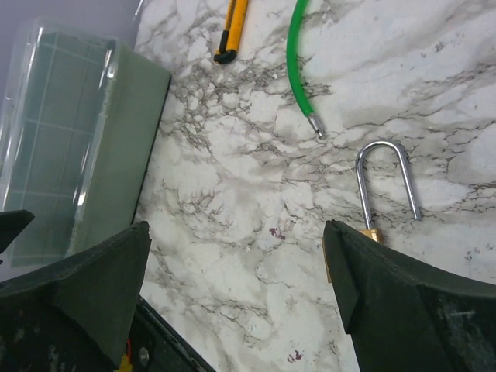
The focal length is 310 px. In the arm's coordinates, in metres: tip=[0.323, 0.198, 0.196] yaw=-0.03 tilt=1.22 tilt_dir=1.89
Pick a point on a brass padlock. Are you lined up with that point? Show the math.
Brass padlock: pixel (359, 166)
Where the gripper would land if lowered straight down: (380, 237)
Gap right in the picture ~ -0.012 m
Gap up in the picture ~ 0.070 m
Picture right, in the arm's axes = (cos(yaw), sin(yaw)) = (cos(-0.03), sin(-0.03)) = (1.000, -0.030)
Picture up, in the arm's axes = (-sin(yaw), cos(yaw)) = (0.030, 1.000)
Move = gap right * picture right + gap up * picture up = -0.012 * (1.000, -0.030) + 0.070 * (0.030, 1.000) = (-0.010, 0.070) m
New position = tip + move = (0.323, 0.198) + (-0.010, 0.070) = (0.313, 0.268) m
Length of the move = sqrt((-0.010)**2 + 0.070**2) = 0.071 m
Lined up (within 0.02 m)? 0.071 >= 0.02, so no
